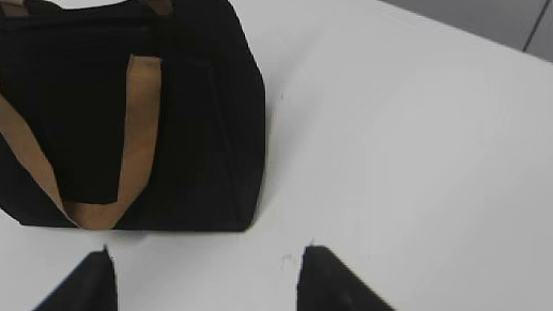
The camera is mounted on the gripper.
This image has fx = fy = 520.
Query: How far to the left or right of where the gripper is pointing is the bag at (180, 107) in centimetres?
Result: 1.6cm left.
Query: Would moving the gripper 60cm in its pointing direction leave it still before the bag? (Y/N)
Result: N.
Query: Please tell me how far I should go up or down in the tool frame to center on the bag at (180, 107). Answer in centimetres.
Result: 3.9cm down.
